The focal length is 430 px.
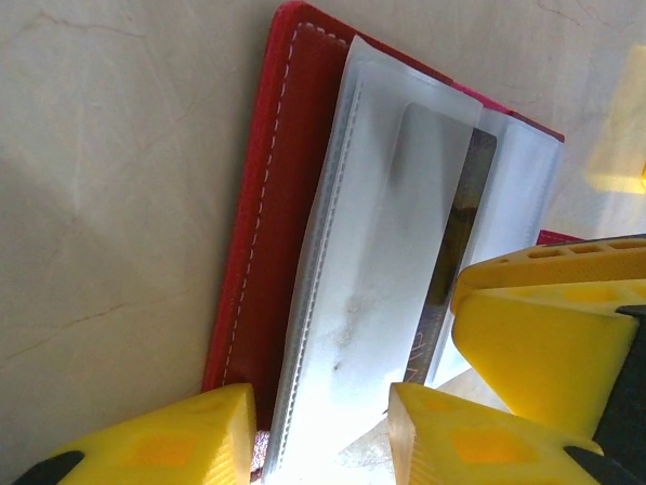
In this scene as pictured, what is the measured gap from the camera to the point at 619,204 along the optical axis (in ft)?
1.133

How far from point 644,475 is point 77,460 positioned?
0.099 m

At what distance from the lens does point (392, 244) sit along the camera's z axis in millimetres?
99

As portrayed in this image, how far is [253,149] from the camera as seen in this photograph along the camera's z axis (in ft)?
0.242

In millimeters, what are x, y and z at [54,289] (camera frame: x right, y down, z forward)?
(-39, 7, 60)

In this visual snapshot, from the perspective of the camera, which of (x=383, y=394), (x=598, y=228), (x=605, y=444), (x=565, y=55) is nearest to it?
(x=605, y=444)

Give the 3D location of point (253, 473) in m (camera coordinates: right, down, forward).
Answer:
(-0.016, 0.053, 0.097)

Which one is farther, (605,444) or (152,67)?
(605,444)

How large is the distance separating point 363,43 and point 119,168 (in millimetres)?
47

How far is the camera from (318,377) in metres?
0.094

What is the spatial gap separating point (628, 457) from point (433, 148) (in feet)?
0.240

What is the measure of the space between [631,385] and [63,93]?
105 millimetres

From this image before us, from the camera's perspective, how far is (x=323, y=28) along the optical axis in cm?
7.3

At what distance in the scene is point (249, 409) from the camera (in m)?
0.084

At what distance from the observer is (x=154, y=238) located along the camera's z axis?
0.226 feet

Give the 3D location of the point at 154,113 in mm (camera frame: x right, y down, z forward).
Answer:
(-25, -19, 63)

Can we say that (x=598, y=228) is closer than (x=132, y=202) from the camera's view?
No

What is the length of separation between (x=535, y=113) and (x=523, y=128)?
36 millimetres

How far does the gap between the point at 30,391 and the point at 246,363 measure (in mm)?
37

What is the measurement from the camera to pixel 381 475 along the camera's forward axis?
16.7 centimetres

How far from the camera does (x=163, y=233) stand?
0.070 m

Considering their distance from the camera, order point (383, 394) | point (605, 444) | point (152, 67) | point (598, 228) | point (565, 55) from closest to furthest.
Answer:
point (152, 67) < point (605, 444) < point (383, 394) < point (565, 55) < point (598, 228)

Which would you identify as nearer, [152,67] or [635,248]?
[152,67]
